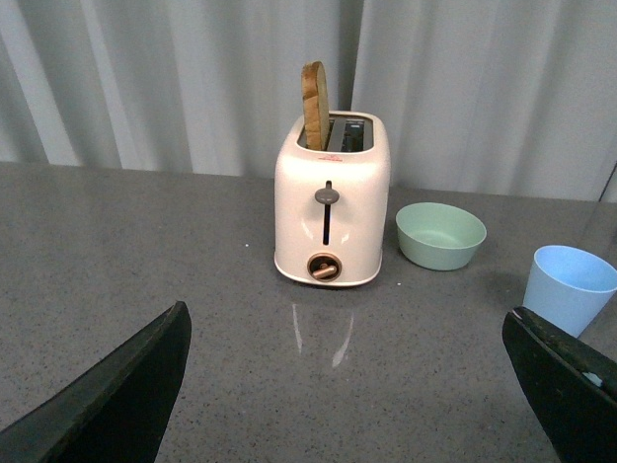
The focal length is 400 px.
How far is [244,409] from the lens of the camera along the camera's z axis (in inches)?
13.24

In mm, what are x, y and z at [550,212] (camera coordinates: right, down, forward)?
(416, -32, 672)

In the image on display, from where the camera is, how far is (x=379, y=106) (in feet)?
2.159

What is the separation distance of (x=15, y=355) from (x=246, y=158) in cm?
48.8

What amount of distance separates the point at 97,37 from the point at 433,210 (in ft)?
1.960

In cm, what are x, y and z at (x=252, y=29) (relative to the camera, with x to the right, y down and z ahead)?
(-9.1, -32.7, 63.8)

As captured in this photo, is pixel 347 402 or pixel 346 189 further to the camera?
pixel 346 189

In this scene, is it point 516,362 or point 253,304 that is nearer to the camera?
point 516,362

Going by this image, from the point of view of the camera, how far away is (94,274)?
0.495 metres

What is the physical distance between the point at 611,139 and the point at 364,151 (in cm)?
50.4

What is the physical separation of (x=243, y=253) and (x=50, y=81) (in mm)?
503

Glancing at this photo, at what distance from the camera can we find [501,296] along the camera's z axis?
18.63 inches

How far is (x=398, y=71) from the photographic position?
631mm

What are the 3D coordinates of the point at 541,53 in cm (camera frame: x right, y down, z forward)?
(35.7, -27.2, 60.1)

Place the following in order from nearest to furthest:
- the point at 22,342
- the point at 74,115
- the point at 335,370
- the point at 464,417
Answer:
1. the point at 464,417
2. the point at 335,370
3. the point at 22,342
4. the point at 74,115

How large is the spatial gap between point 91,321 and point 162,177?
1.321ft

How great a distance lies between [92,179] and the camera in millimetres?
753

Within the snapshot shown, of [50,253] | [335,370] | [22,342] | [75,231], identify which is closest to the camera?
[335,370]

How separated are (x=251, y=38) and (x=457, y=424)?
616 millimetres

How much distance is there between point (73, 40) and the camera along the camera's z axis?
66.6cm

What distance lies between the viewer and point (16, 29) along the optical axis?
2.135 ft

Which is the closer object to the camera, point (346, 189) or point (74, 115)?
point (346, 189)

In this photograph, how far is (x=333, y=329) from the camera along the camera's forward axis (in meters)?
0.420
